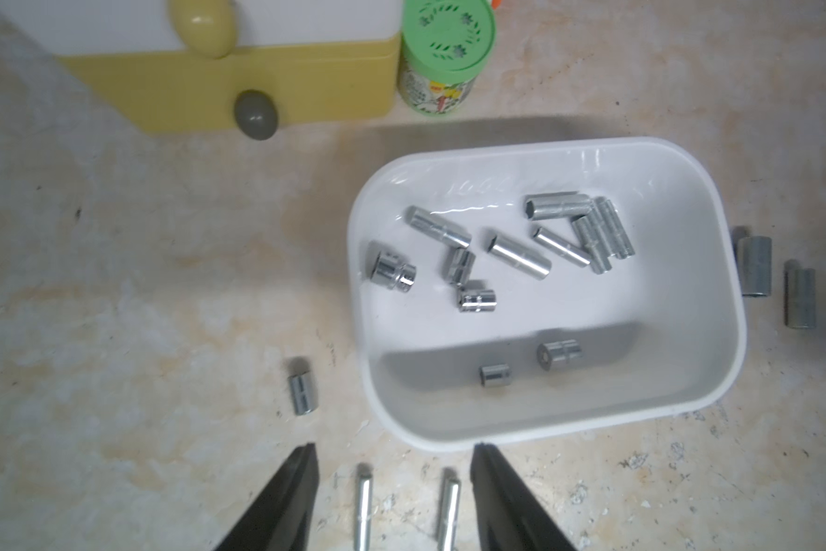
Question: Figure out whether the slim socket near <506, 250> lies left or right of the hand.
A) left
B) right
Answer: B

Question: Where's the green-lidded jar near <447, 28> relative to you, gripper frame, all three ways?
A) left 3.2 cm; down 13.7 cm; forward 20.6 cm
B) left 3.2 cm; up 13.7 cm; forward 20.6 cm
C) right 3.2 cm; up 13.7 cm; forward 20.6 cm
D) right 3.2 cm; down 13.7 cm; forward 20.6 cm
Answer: C

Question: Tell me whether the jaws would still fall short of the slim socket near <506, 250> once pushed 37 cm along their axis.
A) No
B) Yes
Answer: A

